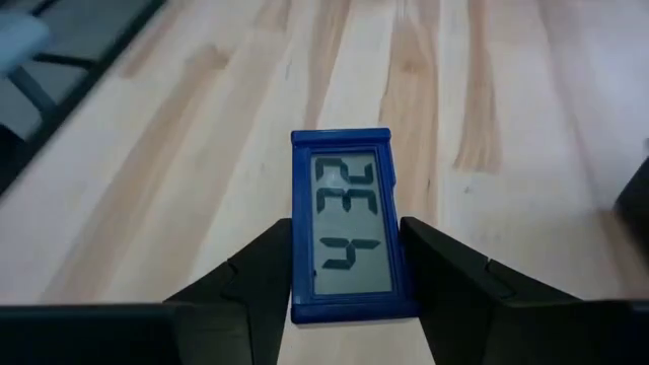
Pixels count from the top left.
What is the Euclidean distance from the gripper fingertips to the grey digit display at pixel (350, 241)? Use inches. 0.6 in, roughly.
